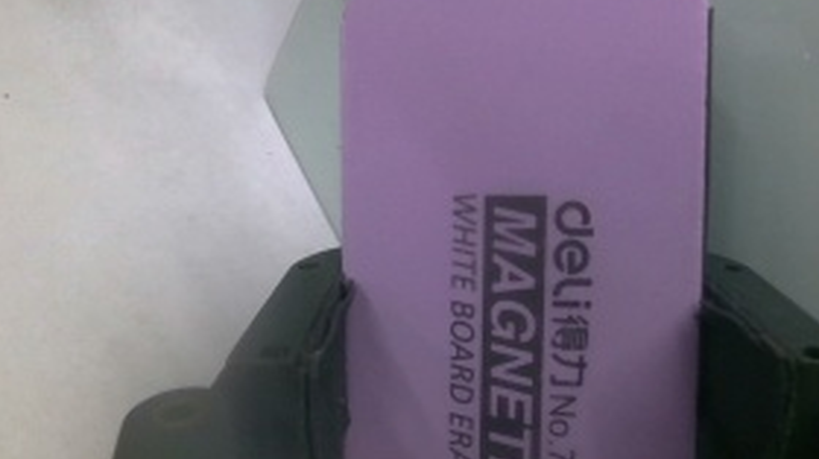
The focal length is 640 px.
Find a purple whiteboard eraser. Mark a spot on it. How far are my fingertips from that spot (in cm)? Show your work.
Where the fingertips would meet: at (505, 293), depth ≈ 11.2 cm
Purple whiteboard eraser: at (527, 59), depth ≈ 7.8 cm
Forward = object depth - fingertip depth = 7.8 - 11.2 = -3.4 cm
Right of the fingertips ≈ 0.0 cm
Down from the fingertips ≈ -3.1 cm
Straight-line distance = sqrt(forward^2 + right^2 + down^2) = sqrt((-3.4)^2 + 0.0^2 + (-3.1)^2) = 4.6 cm
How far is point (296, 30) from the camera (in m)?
0.189
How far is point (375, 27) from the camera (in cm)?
8.3
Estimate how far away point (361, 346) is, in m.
0.083
